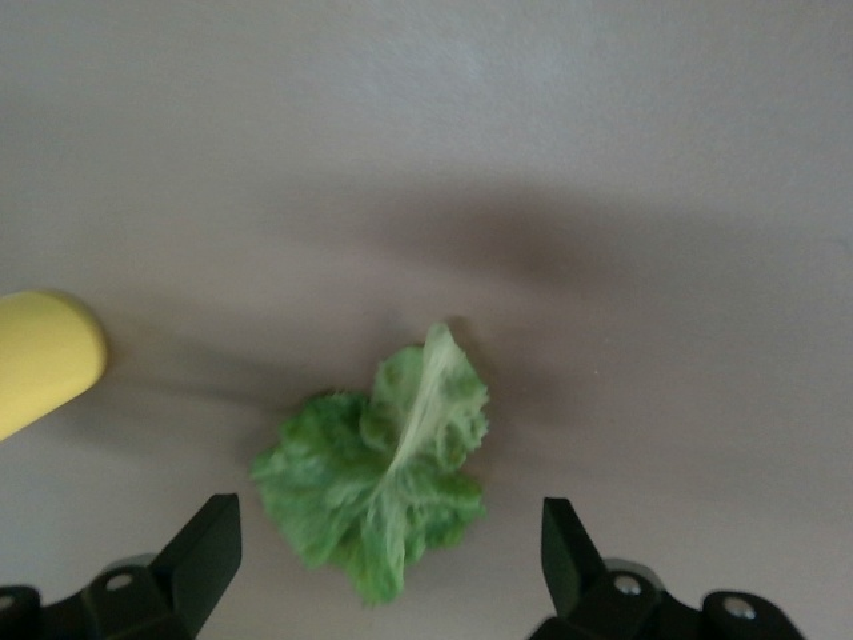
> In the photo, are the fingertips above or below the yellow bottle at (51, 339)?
below
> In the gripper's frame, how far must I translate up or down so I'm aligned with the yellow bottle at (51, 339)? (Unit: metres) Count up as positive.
0.040
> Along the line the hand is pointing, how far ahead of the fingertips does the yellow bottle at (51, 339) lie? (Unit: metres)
0.098
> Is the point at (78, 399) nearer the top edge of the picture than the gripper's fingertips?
yes
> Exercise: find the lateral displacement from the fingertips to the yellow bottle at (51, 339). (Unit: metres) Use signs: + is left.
0.177
